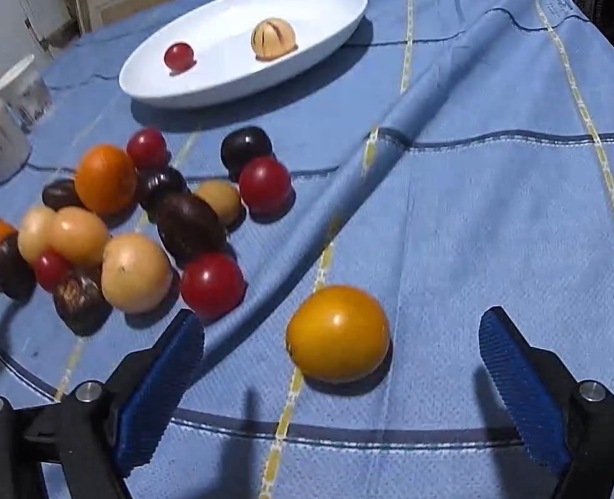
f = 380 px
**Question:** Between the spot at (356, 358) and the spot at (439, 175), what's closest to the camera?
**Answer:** The spot at (356, 358).

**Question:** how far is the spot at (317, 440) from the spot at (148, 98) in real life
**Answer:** About 26.8 cm.

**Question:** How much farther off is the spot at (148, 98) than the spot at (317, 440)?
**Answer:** About 13.2 cm.

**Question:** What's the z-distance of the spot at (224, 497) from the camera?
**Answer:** About 13.3 cm.

